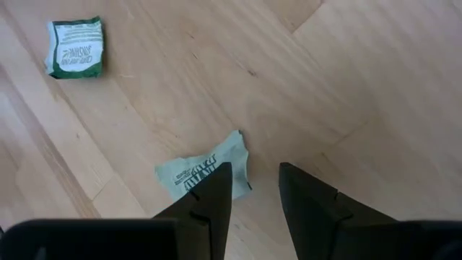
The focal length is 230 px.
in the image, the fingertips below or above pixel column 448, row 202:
above
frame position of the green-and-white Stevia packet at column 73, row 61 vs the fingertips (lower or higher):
higher
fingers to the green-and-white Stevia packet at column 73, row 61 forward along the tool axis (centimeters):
6.0
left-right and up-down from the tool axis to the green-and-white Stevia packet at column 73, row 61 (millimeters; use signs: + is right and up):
(-113, 46)
